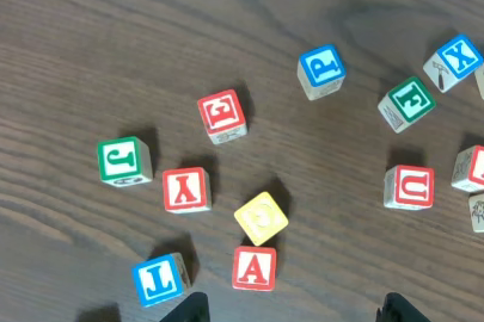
(1) How far does the yellow cube at column 261, row 218 sit from the gripper fingertips? Measure in inches.
Solution: ~7.6 in.
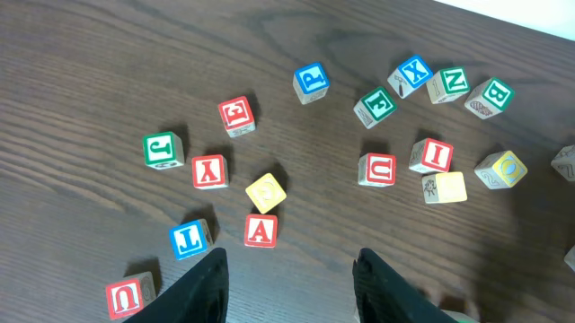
(2) How far does the blue-lettered cube at column 190, row 237 sit from the gripper fingertips? Measure in inches.
Solution: ~8.1 in.
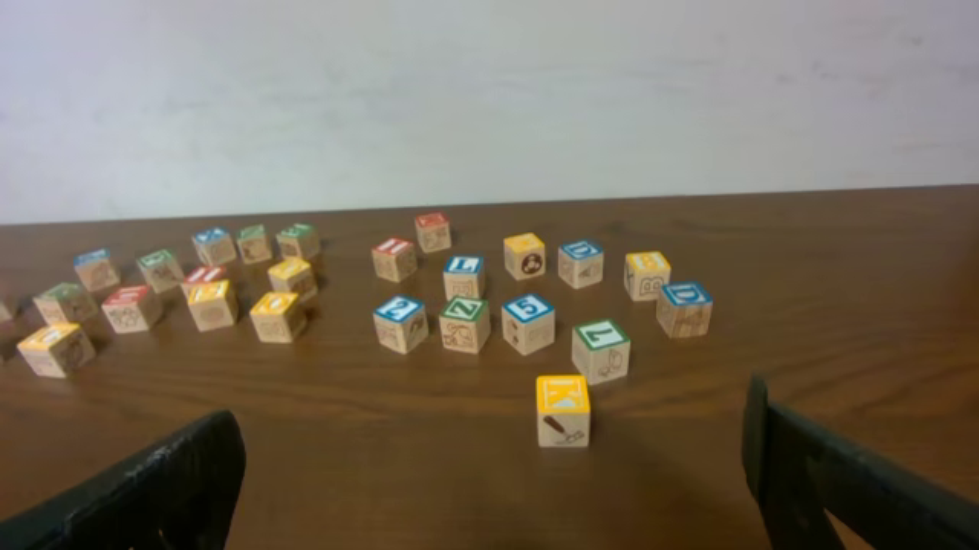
(3) How far does the blue-lettered cube at column 684, row 307 sit from the gripper fingertips? Measure in inches.
Solution: ~12.1 in.
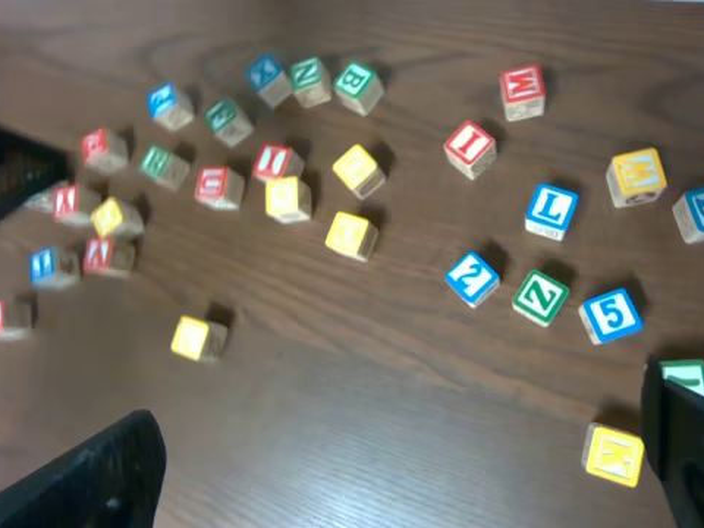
(4) How far does the yellow cube at column 612, row 459 sit from the gripper fingertips? Measure in inches.
Solution: ~10.6 in.
